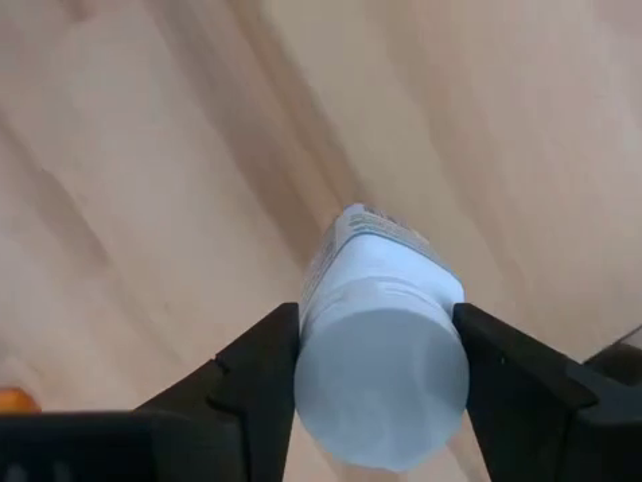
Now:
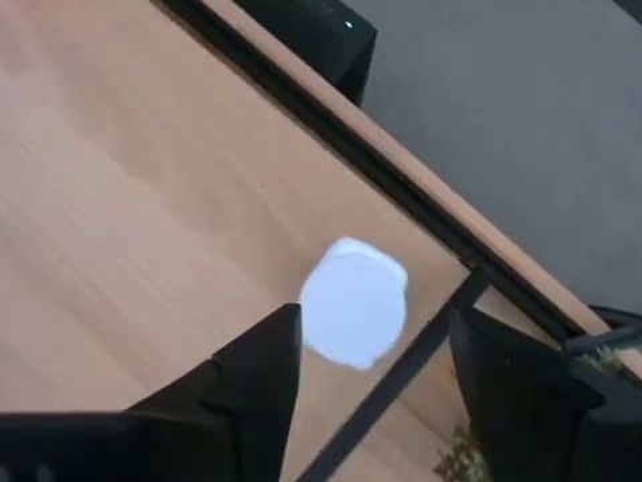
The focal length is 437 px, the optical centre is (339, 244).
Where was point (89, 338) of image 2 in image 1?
[410, 109]
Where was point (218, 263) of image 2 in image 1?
[601, 75]
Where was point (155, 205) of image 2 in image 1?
out of view
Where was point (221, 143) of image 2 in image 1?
out of view
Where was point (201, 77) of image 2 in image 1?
out of view
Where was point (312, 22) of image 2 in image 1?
out of view
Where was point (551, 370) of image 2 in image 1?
on the gripper
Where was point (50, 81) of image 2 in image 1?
out of view
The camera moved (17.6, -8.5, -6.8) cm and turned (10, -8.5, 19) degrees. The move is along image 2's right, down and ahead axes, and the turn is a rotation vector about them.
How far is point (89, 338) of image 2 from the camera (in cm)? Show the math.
Match in image 1: (410, 109)
Lens distortion: small
With the camera's turn undone = (410, 109) rotated by (-10, 8.5, -19) degrees = (438, 159)
Disparity in x = 438 - 89 = 349 px
Pixels from centre = 438 - 339 = 99 px
Depth = (focal length · move right - pixels from centre · move ahead) / disparity = (437 · 17.6 - 99 · (-6.8)) / 349 = (7691.2 - (-673.2)) / 349 = 8364.4 / 349 = 24.0 cm
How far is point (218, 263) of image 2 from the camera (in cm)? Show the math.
Match in image 1: (601, 75)
Lens distortion: small
With the camera's turn undone = (601, 75) rotated by (-10, 8.5, -19) degrees = (613, 59)
Disparity in x = 613 - 218 = 395 px
Pixels from centre = 613 - 339 = 274 px
Depth = (focal length · move right - pixels from centre · move ahead) / disparity = (437 · 17.6 - 274 · (-6.8)) / 395 = (7691.2 - (-1863.2)) / 395 = 9554.4 / 395 = 24.2 cm
